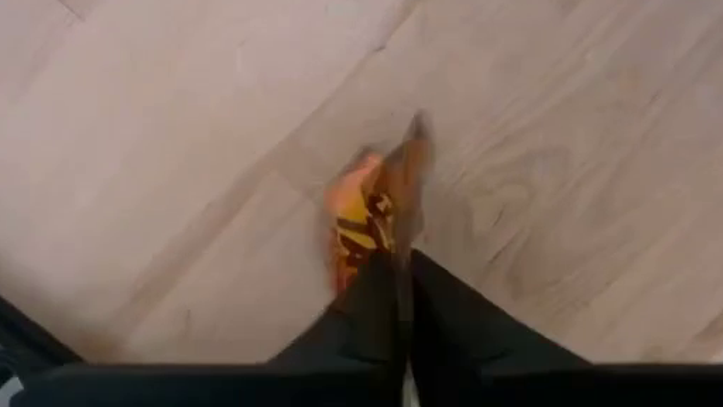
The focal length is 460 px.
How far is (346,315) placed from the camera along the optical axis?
7.1cm

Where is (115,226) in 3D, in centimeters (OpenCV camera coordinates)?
(-10.0, 0.9, 18.1)

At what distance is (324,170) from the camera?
183 mm

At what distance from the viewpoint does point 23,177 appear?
0.176m

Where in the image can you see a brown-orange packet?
(374, 212)

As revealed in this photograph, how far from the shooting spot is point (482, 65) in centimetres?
18.1

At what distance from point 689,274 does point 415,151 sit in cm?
13.2

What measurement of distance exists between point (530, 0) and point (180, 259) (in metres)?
0.173

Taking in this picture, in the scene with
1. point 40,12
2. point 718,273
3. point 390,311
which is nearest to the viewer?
point 390,311

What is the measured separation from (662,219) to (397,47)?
13.4cm

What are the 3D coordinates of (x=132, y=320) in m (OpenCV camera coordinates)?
(-0.096, 0.048, 0.188)

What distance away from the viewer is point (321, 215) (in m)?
0.186

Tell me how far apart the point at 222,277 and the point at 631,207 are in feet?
0.570

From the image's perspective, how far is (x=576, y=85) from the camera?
18.4 centimetres

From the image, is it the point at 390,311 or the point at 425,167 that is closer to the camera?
the point at 390,311

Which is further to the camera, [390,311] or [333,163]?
[333,163]

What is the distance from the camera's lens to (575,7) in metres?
0.179

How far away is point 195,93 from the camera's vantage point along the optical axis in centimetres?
17.5
